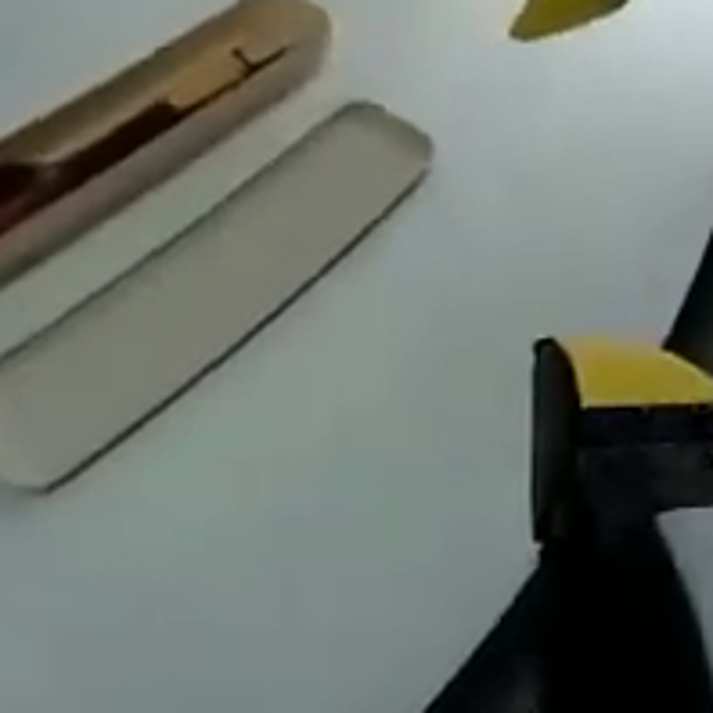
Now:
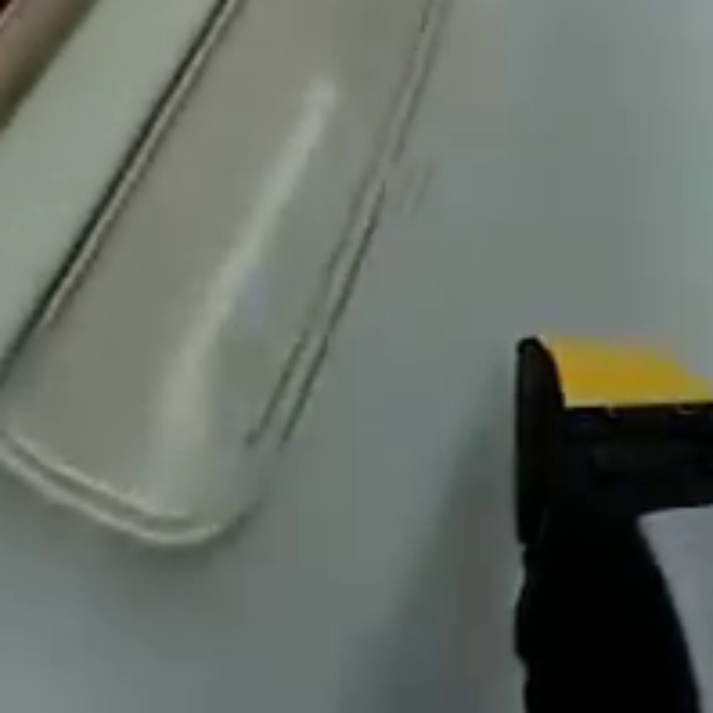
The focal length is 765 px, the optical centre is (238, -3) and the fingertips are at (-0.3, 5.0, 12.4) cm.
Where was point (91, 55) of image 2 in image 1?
[96, 242]
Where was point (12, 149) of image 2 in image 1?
[33, 277]
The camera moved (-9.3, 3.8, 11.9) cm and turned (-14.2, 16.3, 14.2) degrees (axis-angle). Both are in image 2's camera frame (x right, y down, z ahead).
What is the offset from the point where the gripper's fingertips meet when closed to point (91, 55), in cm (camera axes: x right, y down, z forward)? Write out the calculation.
Match in image 1: (96, 242)
Lens distortion: small
Without the rotation = (96, 242) rotated by (14.2, -16.3, -14.2) degrees = (-86, 113)
Shift in x = -86 - 91 = -177 px
Pixels from centre = -86 - 238 = -324 px
Depth = (focal length * move right - pixels from centre * move ahead) / shift = (765 * (-9.3) - (-324) * 11.9) / (-177) = (-7114.5 - (-3855.6)) / (-177) = -3258.9 / (-177) = 18.4 cm
Right of the camera = (x - centre x) * depth / focal length = (91 - 238) * 18.4 / 765 = -3.5 cm
Down from the camera = (y - centre y) * depth / focal length = (55 - (-3)) * 18.4 / 765 = 1.4 cm
Offset = (right, down, depth) - fingertips = (-3.5, 1.4, 18.4) - (-0.3, 5.0, 12.4) = (-3.2, -3.6, 6.0) cm
Between the fingers? no
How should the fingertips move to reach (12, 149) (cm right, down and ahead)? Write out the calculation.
Match in image 1: (33, 277)
Lens distortion: noticeable, but triangulation still works here
Without the rotation = (33, 277) rotated by (14.2, -16.3, -14.2) degrees = (-142, 166)
Shift in x = -142 - 12 = -154 px
Pixels from centre = -142 - 238 = -380 px
Depth = (focal length * move right - pixels from centre * move ahead) / shift = (765 * (-9.3) - (-380) * 11.9) / (-154) = (-7114.5 - (-4522)) / (-154) = -2592.5 / (-154) = 16.8 cm
Right of the camera ~ -5.2 cm
Down from the camera ~ 3.5 cm
Offset = (right, down, depth) - fingertips = (-5.2, 3.5, 16.8) - (-0.3, 5.0, 12.4) = (-4.9, -1.5, 4.4) cm
Between the fingers? no
